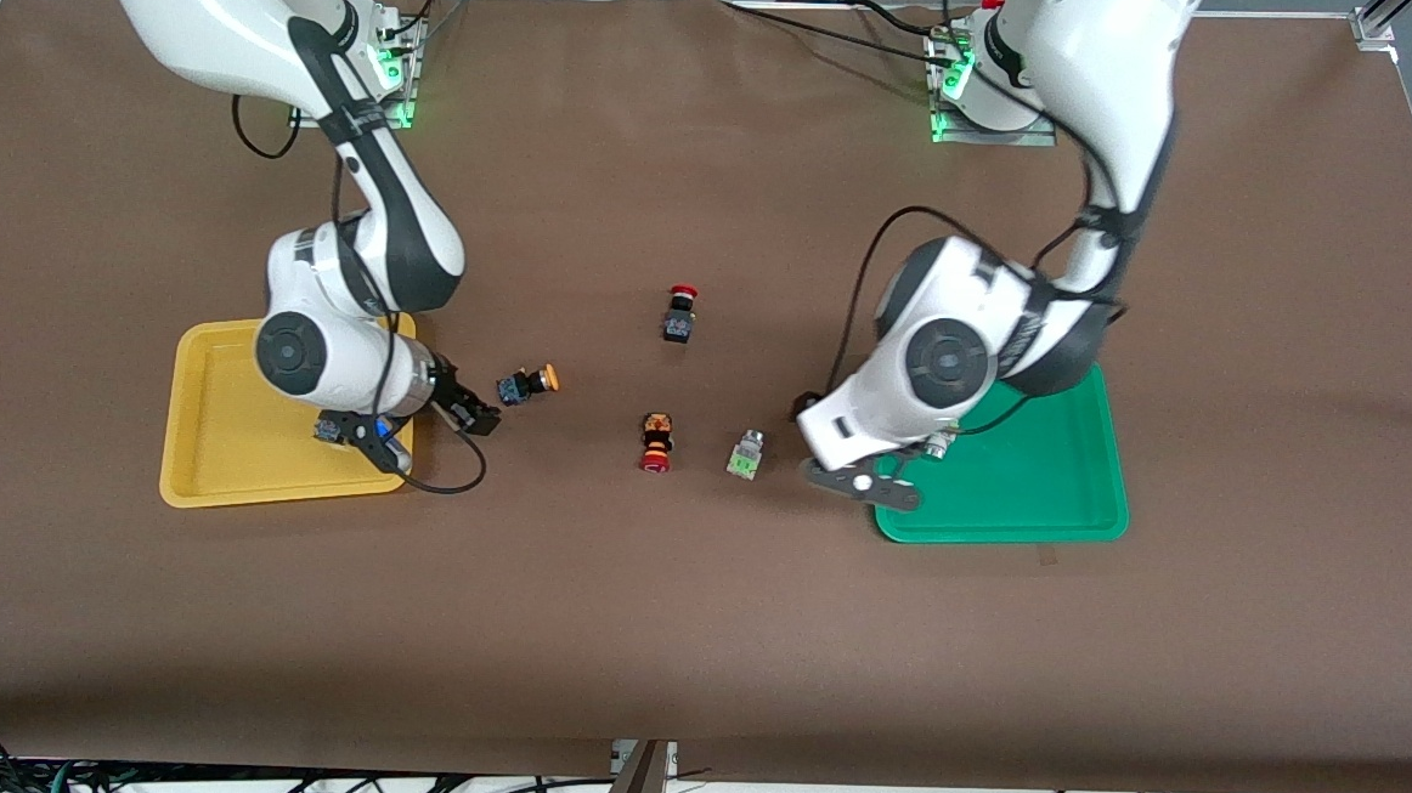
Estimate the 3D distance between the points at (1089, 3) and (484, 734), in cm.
96.2
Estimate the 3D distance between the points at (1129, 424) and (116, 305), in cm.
145.3
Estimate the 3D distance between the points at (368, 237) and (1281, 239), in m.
1.286
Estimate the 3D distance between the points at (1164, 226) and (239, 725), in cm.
145.4
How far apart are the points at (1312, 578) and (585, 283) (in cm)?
104.9
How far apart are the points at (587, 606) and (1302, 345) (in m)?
1.078
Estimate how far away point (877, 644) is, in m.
1.003
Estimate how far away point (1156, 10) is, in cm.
57.4
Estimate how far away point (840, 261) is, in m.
1.177
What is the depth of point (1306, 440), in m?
1.088
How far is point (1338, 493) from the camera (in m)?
1.066
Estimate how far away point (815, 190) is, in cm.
121.5
